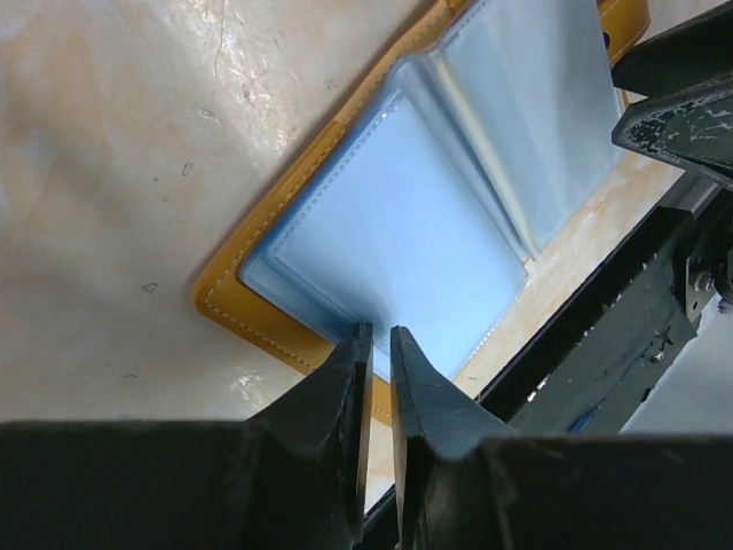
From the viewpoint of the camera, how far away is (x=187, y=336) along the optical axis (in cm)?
12.4

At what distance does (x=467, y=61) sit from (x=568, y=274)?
0.404 ft

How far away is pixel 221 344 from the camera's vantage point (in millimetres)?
131

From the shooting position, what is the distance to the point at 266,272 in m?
0.13

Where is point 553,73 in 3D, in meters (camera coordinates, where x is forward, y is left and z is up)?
(0.154, -0.059, 0.063)

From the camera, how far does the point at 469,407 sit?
0.08 m

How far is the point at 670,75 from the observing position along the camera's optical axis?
0.16 meters

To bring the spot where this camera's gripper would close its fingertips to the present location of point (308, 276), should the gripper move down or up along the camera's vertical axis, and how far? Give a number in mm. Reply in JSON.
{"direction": "up", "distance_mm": 19}

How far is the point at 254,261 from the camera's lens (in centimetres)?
12.8

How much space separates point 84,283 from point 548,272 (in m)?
0.18

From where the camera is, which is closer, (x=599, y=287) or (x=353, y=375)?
(x=353, y=375)

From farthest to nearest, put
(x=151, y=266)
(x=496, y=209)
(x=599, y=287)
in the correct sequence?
(x=599, y=287) → (x=496, y=209) → (x=151, y=266)

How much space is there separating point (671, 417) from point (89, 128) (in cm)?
44.8

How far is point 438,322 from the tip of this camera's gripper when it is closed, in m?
0.04

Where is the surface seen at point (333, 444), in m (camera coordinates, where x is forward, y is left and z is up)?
(0.068, 0.004, -0.023)

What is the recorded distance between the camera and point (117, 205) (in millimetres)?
105

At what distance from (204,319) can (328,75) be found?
68mm

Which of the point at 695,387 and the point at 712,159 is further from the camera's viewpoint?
the point at 695,387

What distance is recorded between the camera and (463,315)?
0.606ft

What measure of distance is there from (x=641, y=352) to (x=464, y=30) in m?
0.25

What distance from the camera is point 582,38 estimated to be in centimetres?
15.0

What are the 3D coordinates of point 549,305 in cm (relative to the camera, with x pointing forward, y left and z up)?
(22.4, -8.3, -1.4)

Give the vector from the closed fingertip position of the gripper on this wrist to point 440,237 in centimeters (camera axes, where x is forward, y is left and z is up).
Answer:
(2.3, -2.3, 3.2)

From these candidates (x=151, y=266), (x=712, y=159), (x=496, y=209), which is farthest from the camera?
(x=496, y=209)

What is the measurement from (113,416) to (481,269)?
12.9 cm

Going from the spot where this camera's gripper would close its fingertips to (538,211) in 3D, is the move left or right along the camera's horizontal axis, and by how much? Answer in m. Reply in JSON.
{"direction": "right", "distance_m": 0.063}

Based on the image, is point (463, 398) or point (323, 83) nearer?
point (463, 398)
